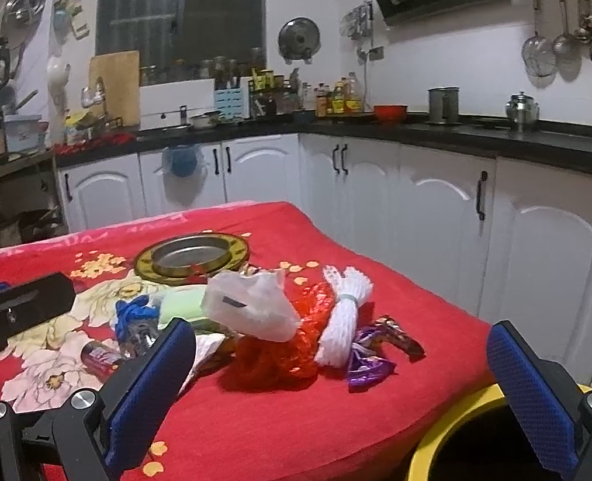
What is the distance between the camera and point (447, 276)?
3.321 ft

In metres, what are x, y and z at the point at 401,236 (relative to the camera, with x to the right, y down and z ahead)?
(0.362, -0.013, 1.204)

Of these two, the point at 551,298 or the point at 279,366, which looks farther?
the point at 551,298

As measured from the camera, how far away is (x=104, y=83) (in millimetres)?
1796

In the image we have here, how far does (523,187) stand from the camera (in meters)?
0.697

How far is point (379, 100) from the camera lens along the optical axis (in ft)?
6.533

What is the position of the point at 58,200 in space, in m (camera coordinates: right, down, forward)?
(-1.143, -0.173, 1.429)

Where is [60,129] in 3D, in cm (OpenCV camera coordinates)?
(-145.8, -64.0, 176.3)

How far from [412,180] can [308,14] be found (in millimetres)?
1781

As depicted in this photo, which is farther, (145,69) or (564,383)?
(145,69)

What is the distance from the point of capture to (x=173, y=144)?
1.620m

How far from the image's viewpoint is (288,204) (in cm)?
82.1

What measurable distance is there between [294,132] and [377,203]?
750 mm

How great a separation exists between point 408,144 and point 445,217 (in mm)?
265

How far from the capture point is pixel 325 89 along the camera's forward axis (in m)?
2.223

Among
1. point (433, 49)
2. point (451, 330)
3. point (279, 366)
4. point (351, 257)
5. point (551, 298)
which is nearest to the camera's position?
point (279, 366)

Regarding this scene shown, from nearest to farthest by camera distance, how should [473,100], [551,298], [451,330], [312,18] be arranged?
[451,330] < [551,298] < [473,100] < [312,18]

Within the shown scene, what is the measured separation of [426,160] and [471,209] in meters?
0.221

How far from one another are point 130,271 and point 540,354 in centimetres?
92.6

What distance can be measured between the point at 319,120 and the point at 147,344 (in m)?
1.605

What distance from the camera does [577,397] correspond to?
0.205 feet

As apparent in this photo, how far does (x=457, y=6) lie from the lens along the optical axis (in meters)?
1.280

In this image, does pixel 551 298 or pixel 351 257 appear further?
pixel 551 298
